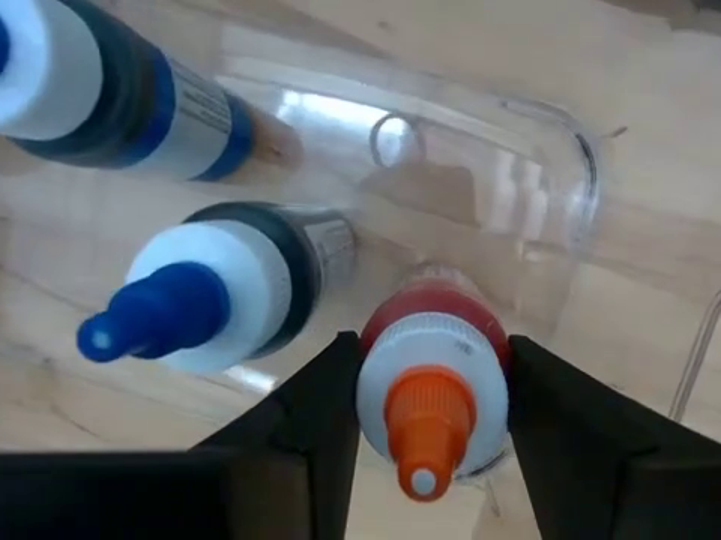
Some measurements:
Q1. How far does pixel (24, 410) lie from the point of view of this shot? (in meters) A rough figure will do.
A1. 0.21 meters

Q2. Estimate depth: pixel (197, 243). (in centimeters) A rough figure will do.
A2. 8 centimeters

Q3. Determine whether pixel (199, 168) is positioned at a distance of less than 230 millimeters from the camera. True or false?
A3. true

